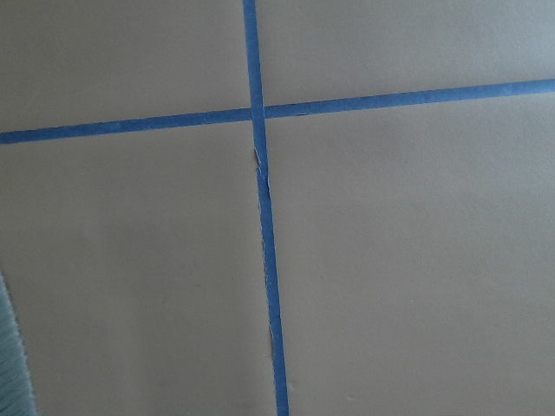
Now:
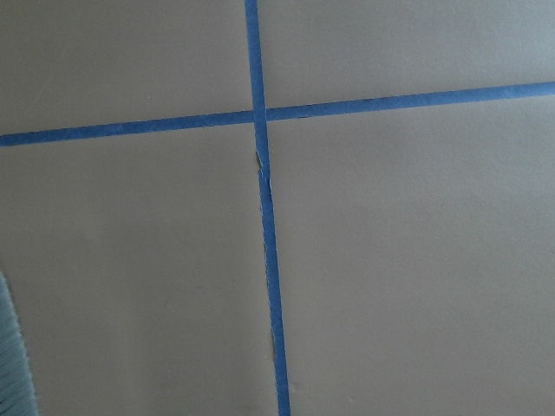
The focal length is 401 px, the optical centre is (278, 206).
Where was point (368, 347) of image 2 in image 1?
[367, 345]
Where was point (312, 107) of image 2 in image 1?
[310, 104]
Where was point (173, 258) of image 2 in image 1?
[171, 256]
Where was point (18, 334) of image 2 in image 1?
[16, 332]
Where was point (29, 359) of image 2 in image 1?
[26, 357]
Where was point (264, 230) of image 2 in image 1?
[262, 228]
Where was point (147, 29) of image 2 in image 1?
[145, 27]
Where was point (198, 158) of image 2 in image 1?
[196, 156]
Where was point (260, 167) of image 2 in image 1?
[258, 165]
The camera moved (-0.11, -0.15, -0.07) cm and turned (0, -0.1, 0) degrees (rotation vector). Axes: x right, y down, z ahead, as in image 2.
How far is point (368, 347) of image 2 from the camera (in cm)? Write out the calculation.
Match in image 1: (367, 345)
Lens distortion: small
Without the rotation = (367, 345) rotated by (0, 0.1, 0) degrees = (368, 345)
Shift in y = 345 - 347 = -2 px, too small to triangulate
Depth by eye ~ 33.2 cm
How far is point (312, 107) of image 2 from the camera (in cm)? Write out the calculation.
Match in image 1: (310, 104)
Lens distortion: small
Without the rotation = (310, 104) rotated by (0, 0.1, 0) degrees = (311, 104)
Shift in y = 104 - 107 = -3 px, too small to triangulate
Depth by eye ~ 32.7 cm
